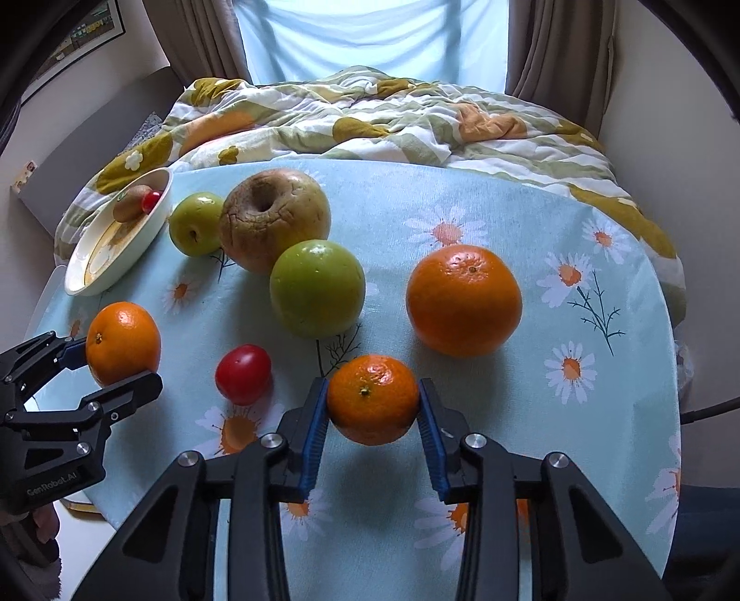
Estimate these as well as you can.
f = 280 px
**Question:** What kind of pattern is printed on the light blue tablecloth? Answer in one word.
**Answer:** Floral

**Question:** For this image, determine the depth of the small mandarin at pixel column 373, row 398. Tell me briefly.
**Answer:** It's about 9.6 centimetres away.

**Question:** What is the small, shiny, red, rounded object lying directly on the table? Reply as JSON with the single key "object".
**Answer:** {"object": "tomato"}

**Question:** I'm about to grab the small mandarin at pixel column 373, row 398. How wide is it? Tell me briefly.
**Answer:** Close to 3.5 centimetres.

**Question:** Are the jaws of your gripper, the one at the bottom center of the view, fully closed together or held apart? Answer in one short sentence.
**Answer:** The jaws are held apart, closed on an object between them.

